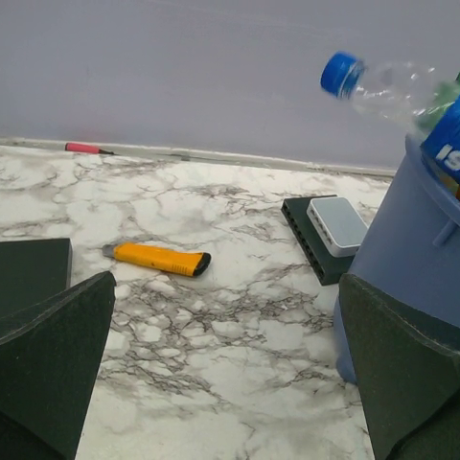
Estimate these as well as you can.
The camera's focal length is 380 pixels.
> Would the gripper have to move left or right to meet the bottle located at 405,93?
Right.
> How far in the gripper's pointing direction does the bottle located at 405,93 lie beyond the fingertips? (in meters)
0.162 metres.
